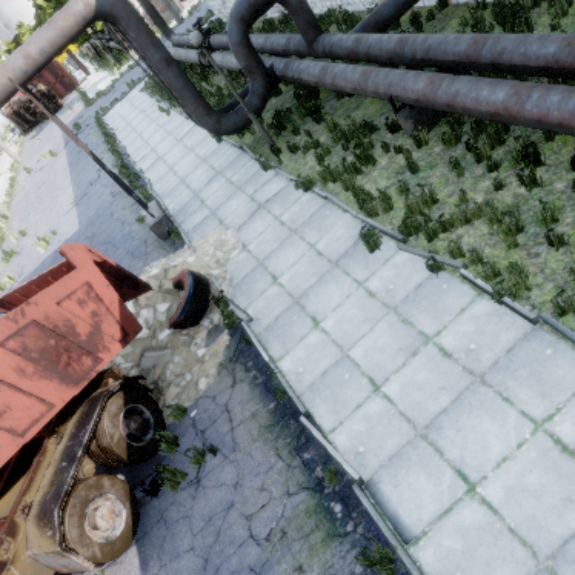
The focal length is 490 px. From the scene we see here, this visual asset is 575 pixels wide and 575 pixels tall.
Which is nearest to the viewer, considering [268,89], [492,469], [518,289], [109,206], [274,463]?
[492,469]

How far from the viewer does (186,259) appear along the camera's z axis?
12026 mm

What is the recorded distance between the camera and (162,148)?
71.9 ft

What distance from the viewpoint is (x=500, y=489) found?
4.88m

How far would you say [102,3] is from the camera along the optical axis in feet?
40.8

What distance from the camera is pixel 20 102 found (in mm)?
56159

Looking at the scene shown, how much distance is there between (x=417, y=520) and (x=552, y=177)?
5503 mm

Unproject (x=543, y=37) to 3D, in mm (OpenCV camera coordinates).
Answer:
(3931, -3767, 7649)

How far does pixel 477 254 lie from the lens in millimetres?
7055

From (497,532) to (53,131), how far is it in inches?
2012

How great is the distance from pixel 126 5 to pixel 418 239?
9323 mm

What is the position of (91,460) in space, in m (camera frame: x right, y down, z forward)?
(-3.23, 2.91, 8.19)

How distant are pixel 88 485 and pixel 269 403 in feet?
9.61

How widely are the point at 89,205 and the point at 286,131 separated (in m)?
11.7

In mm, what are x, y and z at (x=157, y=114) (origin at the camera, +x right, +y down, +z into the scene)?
(-6448, -8589, 26665)

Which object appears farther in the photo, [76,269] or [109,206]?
[109,206]

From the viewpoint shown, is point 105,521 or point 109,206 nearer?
point 105,521

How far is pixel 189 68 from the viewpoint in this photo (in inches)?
1097

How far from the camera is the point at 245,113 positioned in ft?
47.6

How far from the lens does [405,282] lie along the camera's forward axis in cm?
785

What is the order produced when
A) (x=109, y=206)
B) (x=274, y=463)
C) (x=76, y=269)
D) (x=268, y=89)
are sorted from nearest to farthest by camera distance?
(x=274, y=463)
(x=76, y=269)
(x=268, y=89)
(x=109, y=206)

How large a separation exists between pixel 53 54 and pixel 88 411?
349 inches

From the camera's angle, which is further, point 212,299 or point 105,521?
point 212,299
